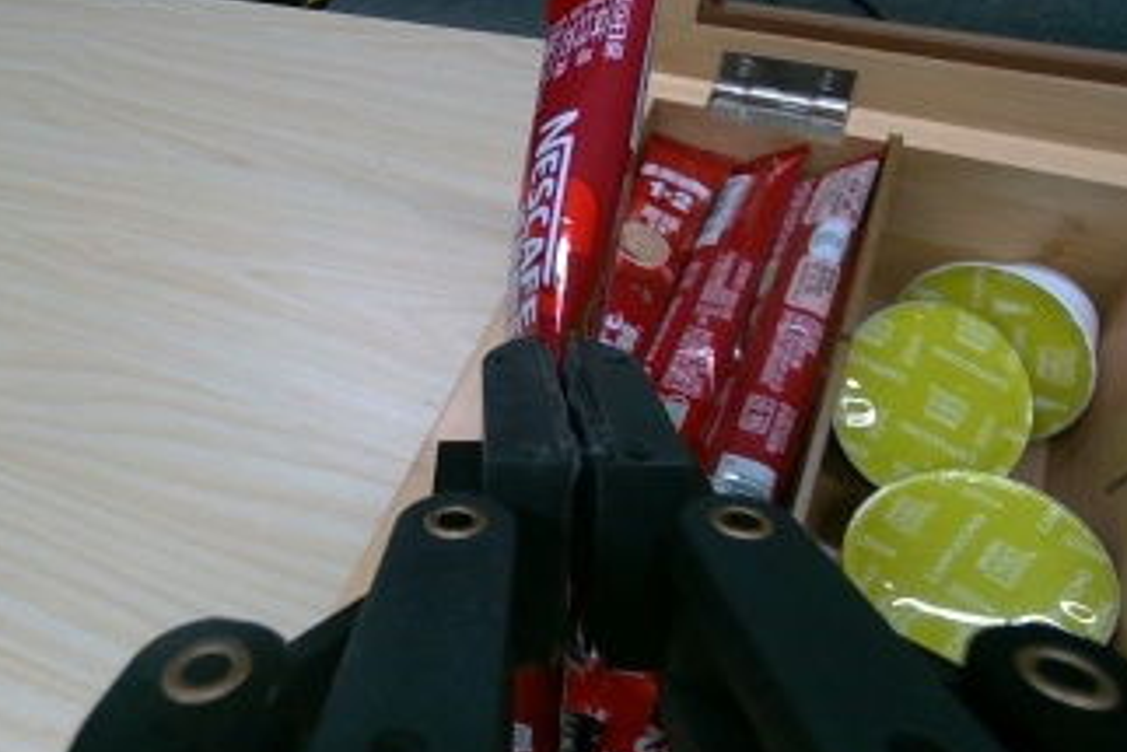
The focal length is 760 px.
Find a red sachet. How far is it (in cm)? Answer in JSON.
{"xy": [694, 351], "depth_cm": 18.9}
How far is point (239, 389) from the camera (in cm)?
28.3
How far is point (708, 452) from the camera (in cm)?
17.0
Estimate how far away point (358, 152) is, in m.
0.34
